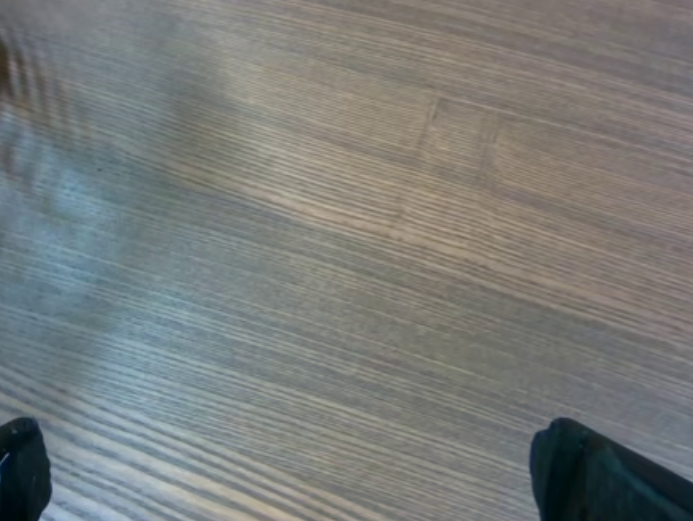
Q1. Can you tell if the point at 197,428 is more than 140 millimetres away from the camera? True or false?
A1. true

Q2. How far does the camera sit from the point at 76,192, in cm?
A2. 26.9 centimetres.

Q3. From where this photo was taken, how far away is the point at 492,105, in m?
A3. That's 0.312 metres.

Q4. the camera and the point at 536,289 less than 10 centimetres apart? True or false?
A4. false

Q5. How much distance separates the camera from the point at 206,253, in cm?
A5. 26.6 centimetres from the camera.

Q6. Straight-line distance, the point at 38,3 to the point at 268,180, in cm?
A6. Around 19.1 centimetres.

